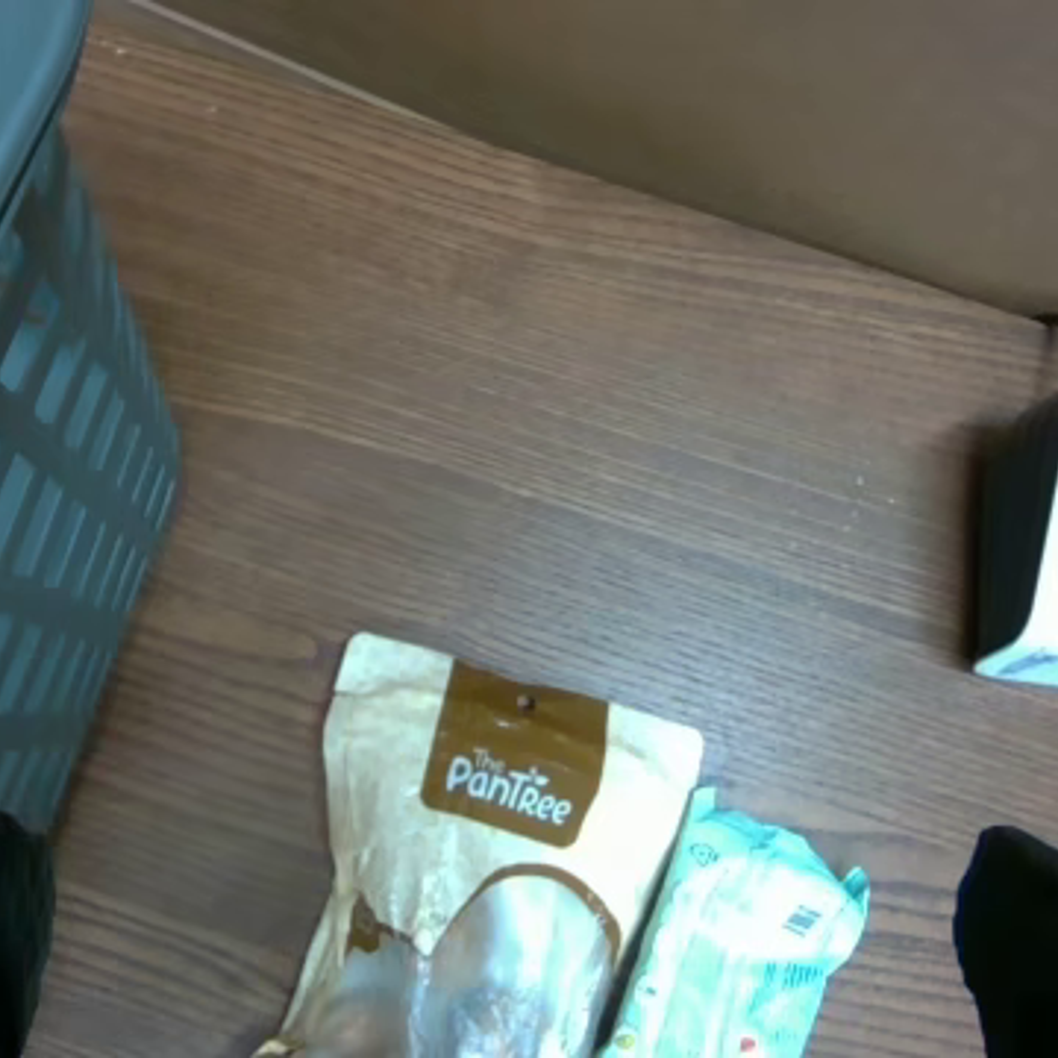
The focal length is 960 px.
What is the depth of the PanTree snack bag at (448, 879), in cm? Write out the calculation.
True size ~ 12.2 cm
Endpoints: (332, 849), (634, 928)
Size in pixels = sqrt((634 - 332)**2 + (928 - 849)**2) = 312 px
Distance from the camera = focal length * true size / size in pixels = 960 * 12.2 / 312 = 37.5 cm
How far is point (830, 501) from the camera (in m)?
0.435
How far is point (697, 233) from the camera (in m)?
0.460
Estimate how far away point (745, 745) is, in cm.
40.9
